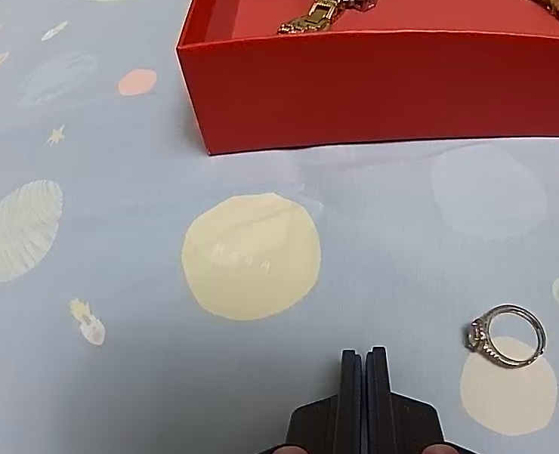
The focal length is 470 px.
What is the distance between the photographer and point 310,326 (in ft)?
0.436

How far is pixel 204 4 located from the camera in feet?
0.545

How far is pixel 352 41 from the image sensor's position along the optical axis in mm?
132

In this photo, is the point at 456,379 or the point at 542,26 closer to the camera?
the point at 456,379

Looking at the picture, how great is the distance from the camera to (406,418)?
8.8 cm

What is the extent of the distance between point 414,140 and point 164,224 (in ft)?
0.314

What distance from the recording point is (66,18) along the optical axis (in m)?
0.267

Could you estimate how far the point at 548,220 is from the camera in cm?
14.2

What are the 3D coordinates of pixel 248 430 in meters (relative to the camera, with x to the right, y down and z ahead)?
(-0.010, 0.054, 0.118)

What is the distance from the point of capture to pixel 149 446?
0.118 m

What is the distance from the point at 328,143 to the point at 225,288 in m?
0.066

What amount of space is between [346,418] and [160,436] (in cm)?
6.0

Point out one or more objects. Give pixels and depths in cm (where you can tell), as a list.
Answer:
- silver ring [507, 336]
- red open box [459, 105]: 15.2 cm

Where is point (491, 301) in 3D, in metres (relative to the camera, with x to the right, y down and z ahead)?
(0.063, 0.022, 0.129)

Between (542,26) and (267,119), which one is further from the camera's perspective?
(542,26)

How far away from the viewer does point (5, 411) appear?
0.128 meters

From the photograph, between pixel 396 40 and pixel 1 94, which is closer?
pixel 396 40

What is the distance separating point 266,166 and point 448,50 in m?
0.075
